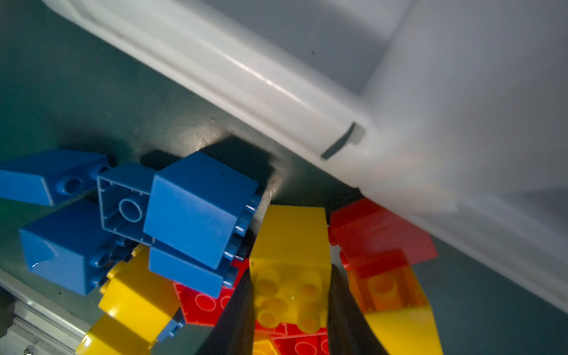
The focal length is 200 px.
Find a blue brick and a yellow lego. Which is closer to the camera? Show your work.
Blue brick: pixel (125, 182), depth ≈ 9.8 cm
Yellow lego: pixel (290, 259), depth ≈ 7.8 cm
Depths: 7.8 < 9.8
Answer: yellow lego
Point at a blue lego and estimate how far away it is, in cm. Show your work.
Location: (204, 198)
Endpoints: (153, 182), (245, 231)
Size in pixels = √((245 - 153)² + (231 - 182)²) = 104 px
Actual size ≈ 4.4 cm
Distance from the camera = focal length × actual size / size in pixels = 200 × 4.4 / 104 = 8.5 cm
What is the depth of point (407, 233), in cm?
9.2
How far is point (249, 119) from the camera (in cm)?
7.1
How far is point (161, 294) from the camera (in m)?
0.115
